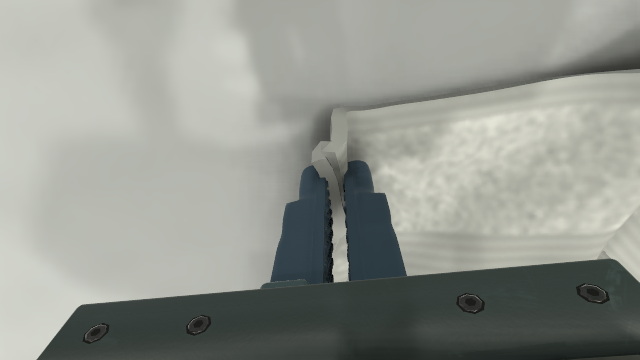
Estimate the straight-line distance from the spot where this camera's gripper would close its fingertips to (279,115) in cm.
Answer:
3.9

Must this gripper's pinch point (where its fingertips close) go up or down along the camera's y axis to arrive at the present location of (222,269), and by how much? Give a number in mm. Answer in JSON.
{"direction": "down", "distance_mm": 48}

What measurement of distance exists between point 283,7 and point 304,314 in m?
0.120

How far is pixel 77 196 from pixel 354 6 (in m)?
0.158

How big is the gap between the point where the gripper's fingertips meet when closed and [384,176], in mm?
24

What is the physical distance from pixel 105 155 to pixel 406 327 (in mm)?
165

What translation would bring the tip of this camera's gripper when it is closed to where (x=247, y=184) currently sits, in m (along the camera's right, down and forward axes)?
(-0.042, 0.001, 0.016)

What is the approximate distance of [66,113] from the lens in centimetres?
16.8

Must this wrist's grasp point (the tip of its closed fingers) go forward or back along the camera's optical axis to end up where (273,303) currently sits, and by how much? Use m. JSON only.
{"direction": "back", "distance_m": 0.090}

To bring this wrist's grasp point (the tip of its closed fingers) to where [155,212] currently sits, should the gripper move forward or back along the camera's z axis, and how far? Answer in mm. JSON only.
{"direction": "forward", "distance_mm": 23}

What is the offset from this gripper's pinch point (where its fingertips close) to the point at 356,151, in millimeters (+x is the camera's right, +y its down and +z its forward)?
(9, -14, 3)

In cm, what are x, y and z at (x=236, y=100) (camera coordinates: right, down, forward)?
(-3.6, -3.4, 16.3)

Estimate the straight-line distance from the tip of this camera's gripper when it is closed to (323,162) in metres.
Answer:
0.022

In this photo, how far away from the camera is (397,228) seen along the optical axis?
18.6 cm

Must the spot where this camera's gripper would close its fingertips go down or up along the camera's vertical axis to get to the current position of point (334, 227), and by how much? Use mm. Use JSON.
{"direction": "down", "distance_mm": 19}

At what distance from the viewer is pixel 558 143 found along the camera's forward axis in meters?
0.157

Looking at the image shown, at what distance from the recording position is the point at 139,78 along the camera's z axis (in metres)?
0.159

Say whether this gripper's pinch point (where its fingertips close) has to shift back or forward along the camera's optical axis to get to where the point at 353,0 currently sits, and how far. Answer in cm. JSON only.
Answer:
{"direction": "back", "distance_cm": 1.9}

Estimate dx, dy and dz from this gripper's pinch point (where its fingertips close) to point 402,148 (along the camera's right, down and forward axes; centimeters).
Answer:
(2.9, -1.5, 0.2)

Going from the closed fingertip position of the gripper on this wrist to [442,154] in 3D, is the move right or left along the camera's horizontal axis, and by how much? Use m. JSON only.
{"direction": "right", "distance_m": 0.047}
